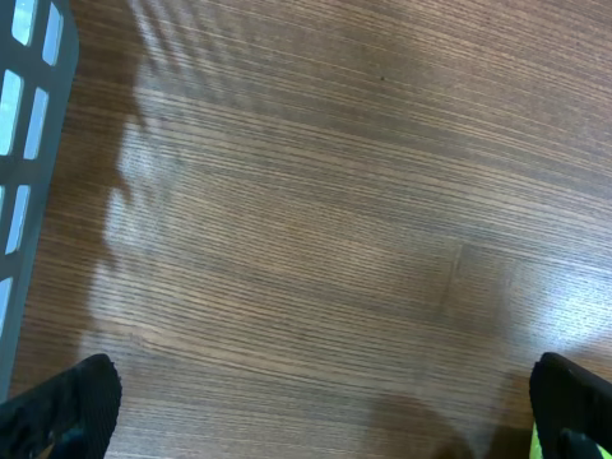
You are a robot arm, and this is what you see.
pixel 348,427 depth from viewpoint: 238 mm
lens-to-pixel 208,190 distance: 221 mm
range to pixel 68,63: 201 mm
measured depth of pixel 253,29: 217 mm
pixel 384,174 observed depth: 229 mm
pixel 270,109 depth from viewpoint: 221 mm
